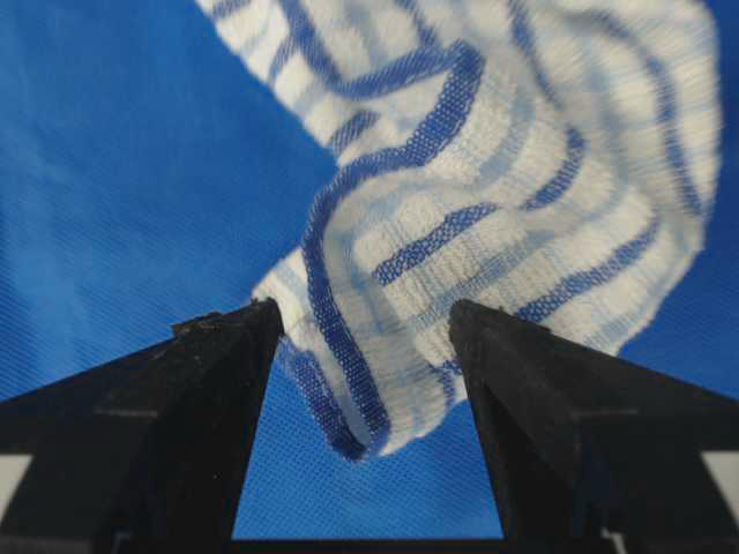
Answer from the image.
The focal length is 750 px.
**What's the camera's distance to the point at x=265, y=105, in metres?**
About 0.210 metres.

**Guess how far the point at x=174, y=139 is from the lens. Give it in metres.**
The depth is 0.210 metres.

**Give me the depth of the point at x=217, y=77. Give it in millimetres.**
It's about 210 millimetres away.

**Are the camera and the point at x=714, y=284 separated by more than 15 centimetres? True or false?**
True

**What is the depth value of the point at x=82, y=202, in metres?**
0.210 metres from the camera.

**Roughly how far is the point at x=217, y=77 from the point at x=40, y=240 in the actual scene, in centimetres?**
6.7 centimetres

